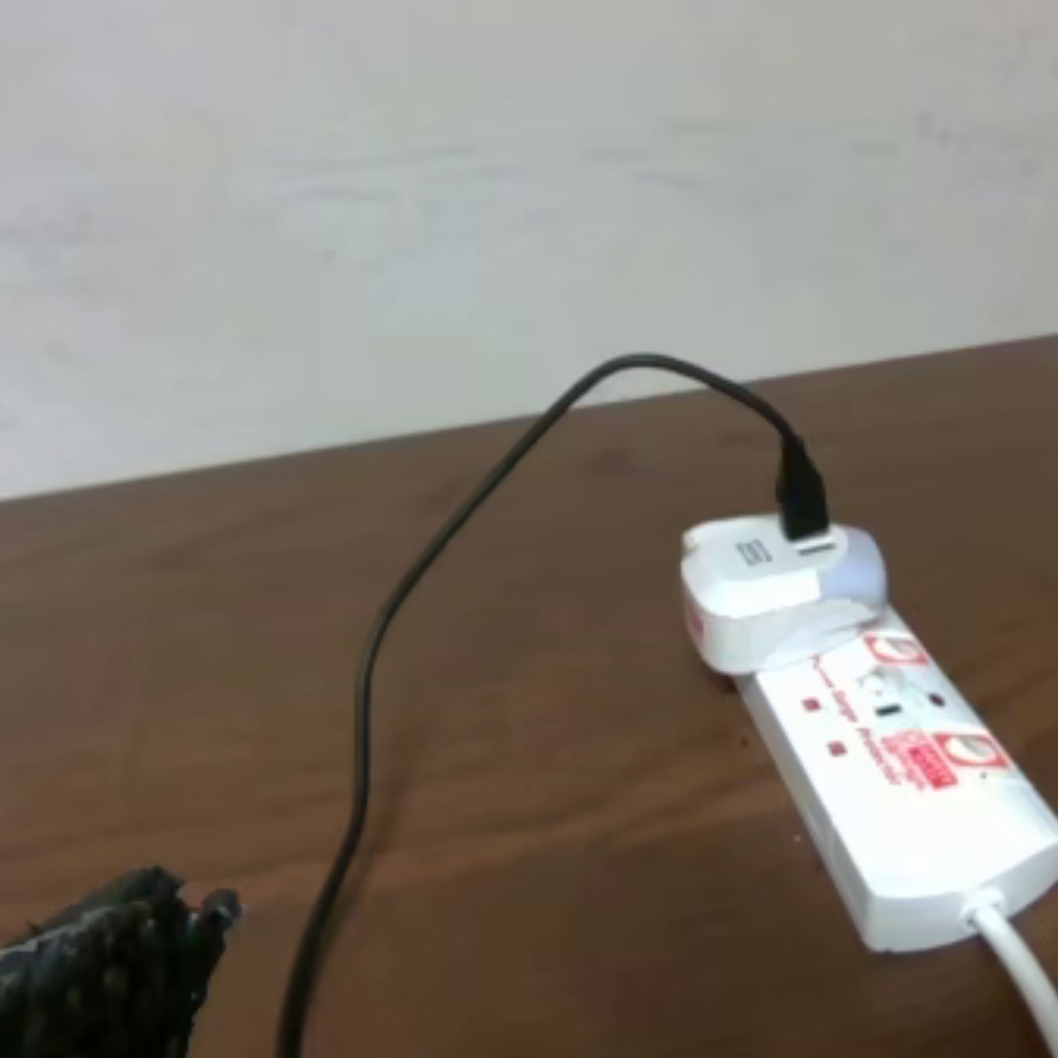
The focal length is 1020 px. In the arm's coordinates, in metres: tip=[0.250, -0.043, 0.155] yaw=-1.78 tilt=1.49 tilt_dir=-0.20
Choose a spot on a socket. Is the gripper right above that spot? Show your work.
Socket: pixel (902, 770)
Spot straight below the gripper: below the image
Error right in the image ≈ 0.062 m
Error up in the image ≈ 0.167 m
Image right, in the arm's axes = (cos(yaw), sin(yaw)) = (cos(-1.78), sin(-1.78)) = (-0.208, -0.978)
Image up, in the arm's axes = (-sin(yaw), cos(yaw)) = (0.978, -0.208)
Move = error right × image right + error up × image up = 0.062 × (-0.208, -0.978) + 0.167 × (0.978, -0.208) = (0.150, -0.095) m
New position = tip + move = (0.250, -0.043) + (0.150, -0.095) = (0.400, -0.138) m
Distance to move = √(0.150² + (-0.095)²) = 0.178 m
Lined up (within 0.02 m)? 0.178 ≥ 0.02, so no
